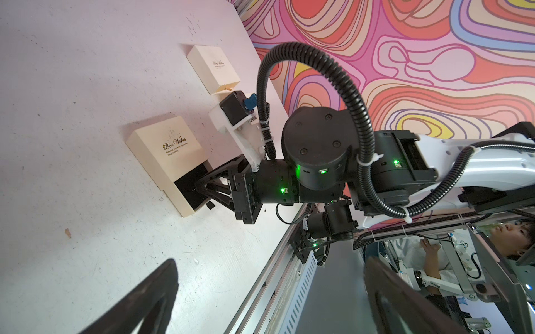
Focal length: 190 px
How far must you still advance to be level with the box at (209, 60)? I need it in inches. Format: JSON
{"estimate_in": 16}

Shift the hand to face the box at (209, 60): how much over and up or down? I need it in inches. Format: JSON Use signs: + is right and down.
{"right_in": -5, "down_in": -4}

